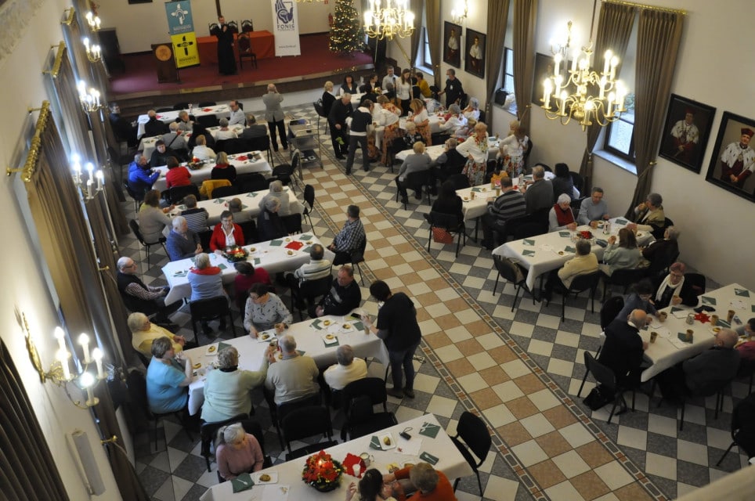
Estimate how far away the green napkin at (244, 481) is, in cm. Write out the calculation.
Opposite edges: (232, 488), (254, 482)
Real size ≈ 20.6 cm
Size in pixels = sqrt((254 - 232)^2 + (488 - 482)^2) = 23 px
Focal length ≈ 590 px
Distance from the camera = focal length * real size / size in pixels = 590 * 20.6 / 23 = 528.4 cm
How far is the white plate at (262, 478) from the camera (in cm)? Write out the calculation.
Opposite edges: (251, 477), (278, 476)
Real size ≈ 24.4 cm
Size in pixels = sqrt((278 - 251)^2 + (477 - 476)^2) = 27 px
Distance from the camera = focal length * real size / size in pixels = 590 * 24.4 / 27 = 533.2 cm
